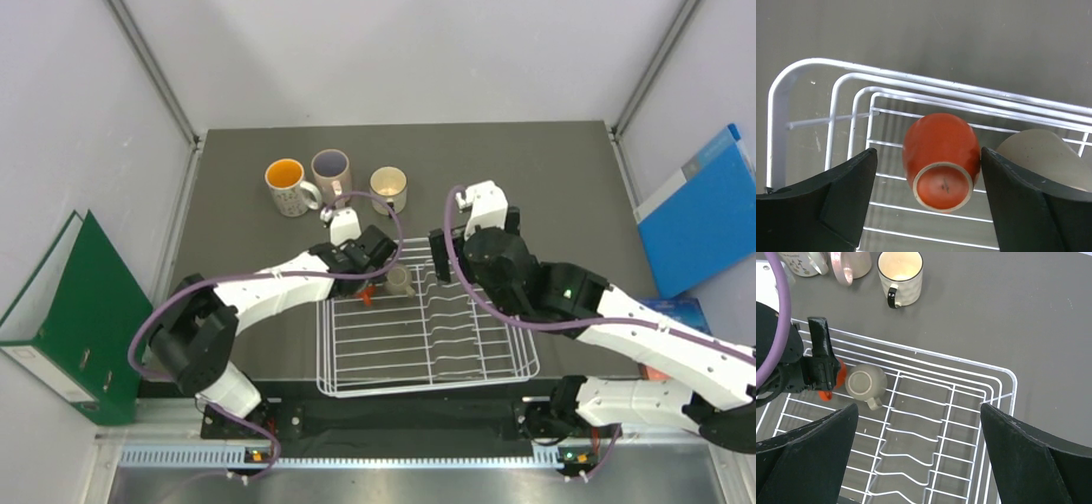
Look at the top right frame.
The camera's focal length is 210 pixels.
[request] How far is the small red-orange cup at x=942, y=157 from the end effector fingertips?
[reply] About 25 millimetres from the small red-orange cup at x=942, y=157.
